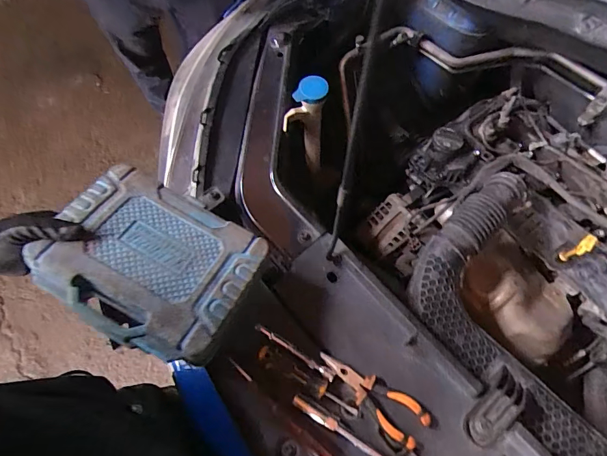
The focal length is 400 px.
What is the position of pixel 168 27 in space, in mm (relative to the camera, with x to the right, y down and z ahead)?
(-385, -569, 1149)

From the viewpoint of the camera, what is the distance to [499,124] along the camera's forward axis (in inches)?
30.68

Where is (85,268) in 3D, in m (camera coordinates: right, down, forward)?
(-0.246, 0.046, 0.456)

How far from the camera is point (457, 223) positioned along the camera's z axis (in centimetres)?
64.6

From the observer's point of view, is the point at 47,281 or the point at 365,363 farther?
the point at 365,363

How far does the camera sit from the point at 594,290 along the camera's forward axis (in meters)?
0.697

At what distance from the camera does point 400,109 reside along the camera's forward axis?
1.031 metres

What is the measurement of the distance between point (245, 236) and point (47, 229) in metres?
0.224

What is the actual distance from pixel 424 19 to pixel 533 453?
0.805 metres

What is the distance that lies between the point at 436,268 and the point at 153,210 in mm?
415

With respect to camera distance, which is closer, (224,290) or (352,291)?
(224,290)

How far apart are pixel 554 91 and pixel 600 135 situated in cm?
14.5

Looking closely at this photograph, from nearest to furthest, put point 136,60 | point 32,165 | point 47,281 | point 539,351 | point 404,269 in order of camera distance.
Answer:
point 47,281
point 539,351
point 404,269
point 136,60
point 32,165

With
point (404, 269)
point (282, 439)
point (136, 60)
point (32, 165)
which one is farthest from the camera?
point (32, 165)

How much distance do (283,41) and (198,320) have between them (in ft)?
1.747

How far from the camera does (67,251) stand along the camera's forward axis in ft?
1.512

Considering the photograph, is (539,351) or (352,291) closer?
(352,291)

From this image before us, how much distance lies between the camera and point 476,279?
74.8 centimetres

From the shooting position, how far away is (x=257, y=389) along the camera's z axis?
533 millimetres

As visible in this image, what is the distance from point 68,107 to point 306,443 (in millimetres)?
1814

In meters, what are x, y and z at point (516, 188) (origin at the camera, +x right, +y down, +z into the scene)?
(0.350, -0.064, 0.662)

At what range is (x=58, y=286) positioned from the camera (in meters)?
0.452

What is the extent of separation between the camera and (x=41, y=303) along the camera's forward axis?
139.9cm
